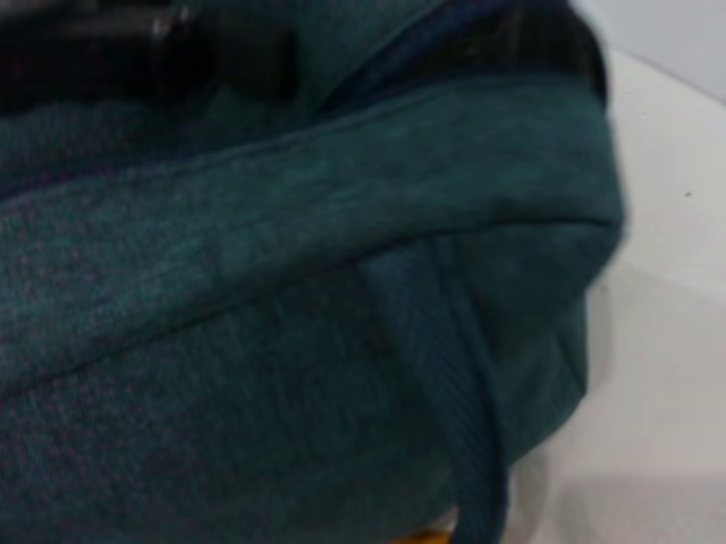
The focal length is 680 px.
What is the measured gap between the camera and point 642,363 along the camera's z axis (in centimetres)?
29.9

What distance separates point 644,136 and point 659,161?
20 millimetres

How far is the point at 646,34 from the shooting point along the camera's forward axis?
431 mm

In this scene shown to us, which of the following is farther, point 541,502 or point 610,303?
point 610,303

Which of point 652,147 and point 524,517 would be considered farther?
point 652,147

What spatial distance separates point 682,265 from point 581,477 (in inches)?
4.77

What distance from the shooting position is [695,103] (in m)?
0.396

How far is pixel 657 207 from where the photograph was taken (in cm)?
35.2

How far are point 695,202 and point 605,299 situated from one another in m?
0.081

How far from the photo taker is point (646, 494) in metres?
0.265

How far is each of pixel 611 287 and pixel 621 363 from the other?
0.134 feet

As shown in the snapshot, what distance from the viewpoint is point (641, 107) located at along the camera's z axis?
399mm

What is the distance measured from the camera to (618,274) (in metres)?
0.328

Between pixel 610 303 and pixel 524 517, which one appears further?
pixel 610 303

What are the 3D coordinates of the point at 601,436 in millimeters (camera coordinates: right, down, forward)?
(94, 66, 280)

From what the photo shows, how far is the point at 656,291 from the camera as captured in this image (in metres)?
0.321

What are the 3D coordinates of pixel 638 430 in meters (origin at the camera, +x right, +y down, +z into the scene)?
(0.109, 0.063, 0.281)

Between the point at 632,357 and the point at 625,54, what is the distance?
219 mm

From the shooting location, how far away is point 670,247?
1.102ft

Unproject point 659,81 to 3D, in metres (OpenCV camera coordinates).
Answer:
(0.171, -0.115, 0.411)
